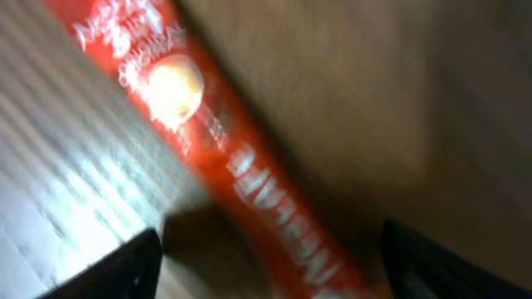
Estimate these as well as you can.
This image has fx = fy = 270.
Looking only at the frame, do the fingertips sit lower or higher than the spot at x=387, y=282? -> higher
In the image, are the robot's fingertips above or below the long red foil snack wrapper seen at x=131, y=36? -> below
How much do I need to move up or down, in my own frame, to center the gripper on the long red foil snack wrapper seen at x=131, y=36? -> up 6.8 centimeters
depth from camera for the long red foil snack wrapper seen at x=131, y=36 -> 8.2 centimeters
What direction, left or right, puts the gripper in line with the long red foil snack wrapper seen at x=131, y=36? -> left
